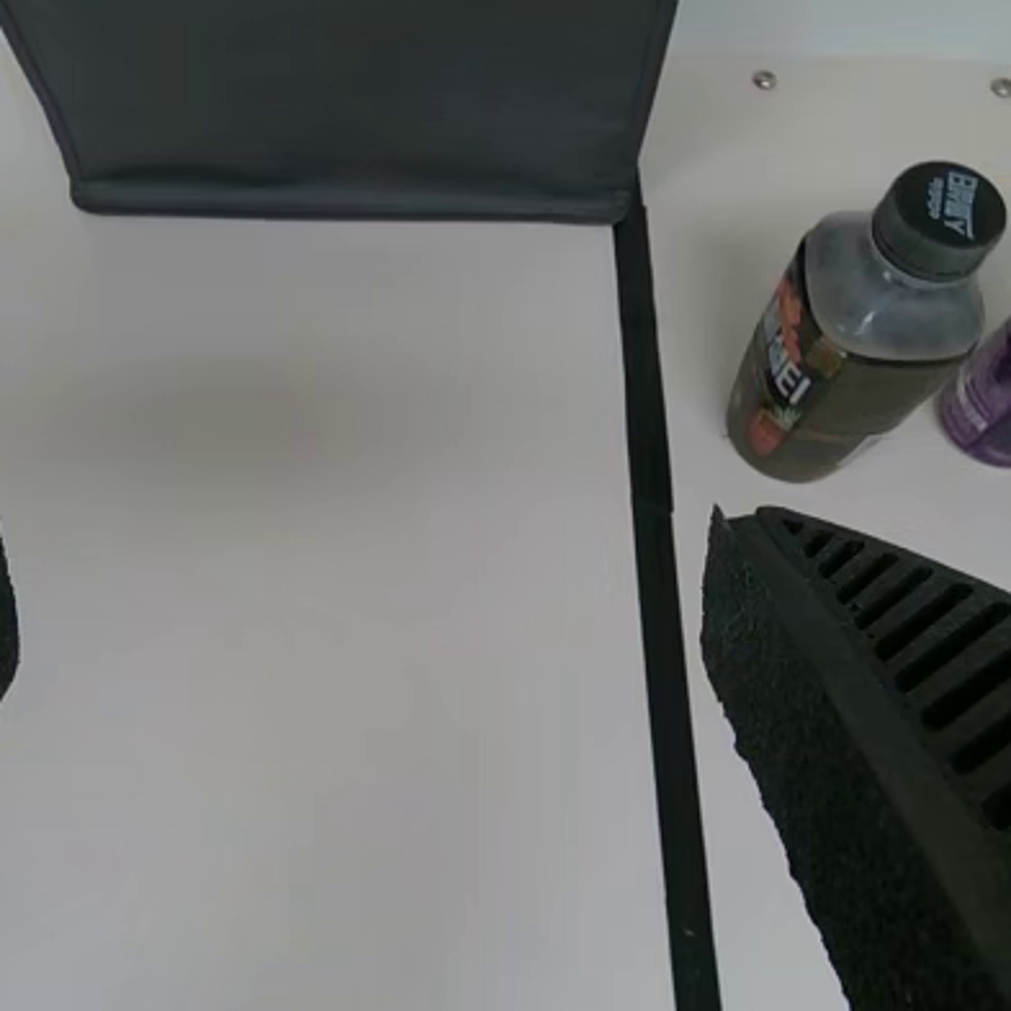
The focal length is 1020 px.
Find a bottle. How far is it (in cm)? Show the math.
Location: (873, 320)
Endpoints: (785, 278), (956, 367)
Size in the image = sqrt((956 - 785)^2 + (367 - 278)^2) = 193 px
Actual size ≈ 7.2 cm
Depth = focal length * actual size / size in the image = 1020 * 7.2 / 193 = 38.1 cm
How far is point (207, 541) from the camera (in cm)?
46.4
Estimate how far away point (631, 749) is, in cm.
42.8
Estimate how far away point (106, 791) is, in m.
0.416
